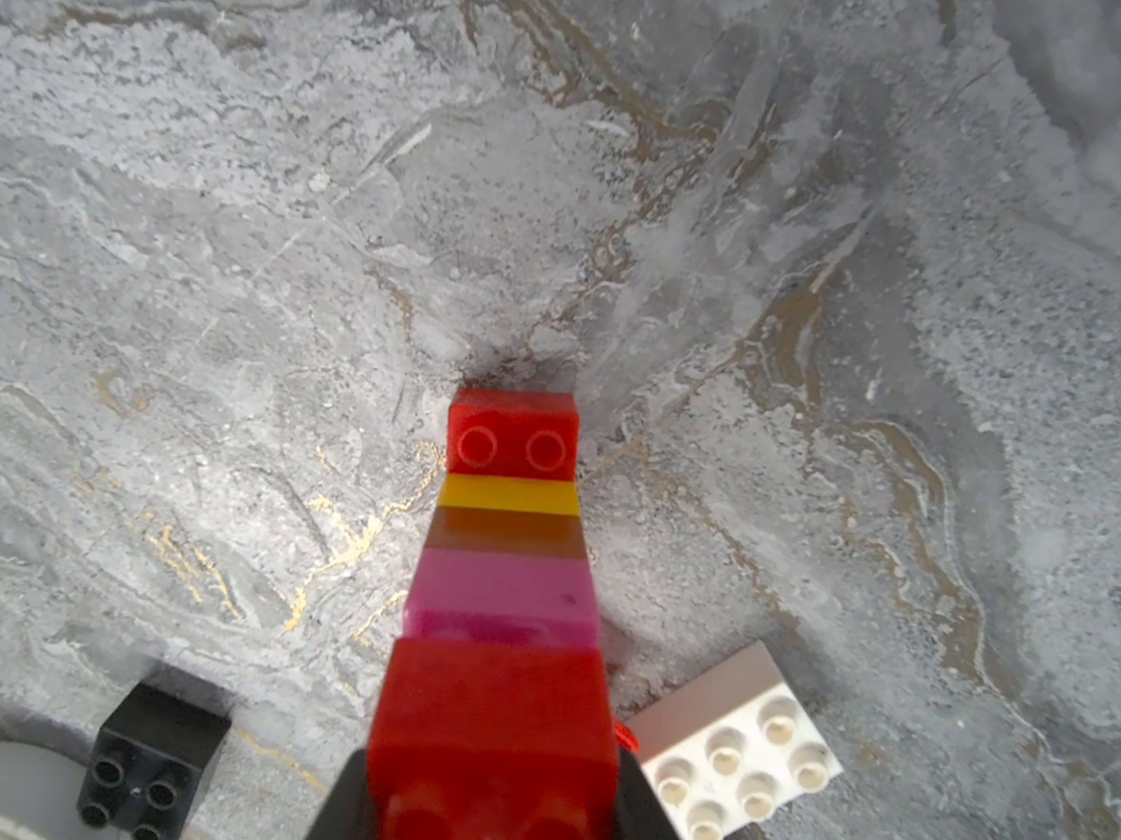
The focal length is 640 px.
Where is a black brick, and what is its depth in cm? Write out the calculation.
Position in the image: (151, 760)
Edge pixels: (94, 743), (198, 788)
Apparent size = √((198 − 94)² + (788 − 743)²) = 113 px
Actual size ≈ 3.0 cm
Depth = focal length × actual size ÷ apparent size = 640 × 3.0 ÷ 113 = 17.0 cm
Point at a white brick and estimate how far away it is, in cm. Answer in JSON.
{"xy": [734, 764], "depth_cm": 16.7}
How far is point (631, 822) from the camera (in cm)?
7.6
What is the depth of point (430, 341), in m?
0.16
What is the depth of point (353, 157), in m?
0.15
